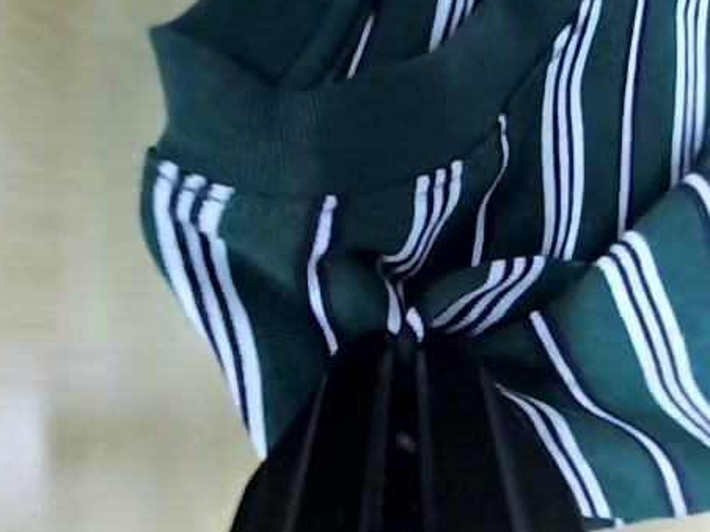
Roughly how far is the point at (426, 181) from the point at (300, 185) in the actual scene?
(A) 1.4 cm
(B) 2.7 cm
B
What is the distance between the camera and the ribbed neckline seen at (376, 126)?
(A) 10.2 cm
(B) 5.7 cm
A
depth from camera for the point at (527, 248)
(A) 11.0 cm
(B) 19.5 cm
A
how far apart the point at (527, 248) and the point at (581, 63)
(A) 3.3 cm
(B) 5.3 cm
B
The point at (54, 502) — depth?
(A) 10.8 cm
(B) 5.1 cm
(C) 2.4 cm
A
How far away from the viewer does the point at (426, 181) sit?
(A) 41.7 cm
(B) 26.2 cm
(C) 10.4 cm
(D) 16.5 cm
C
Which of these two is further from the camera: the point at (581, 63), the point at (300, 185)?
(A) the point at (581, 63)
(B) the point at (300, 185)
A
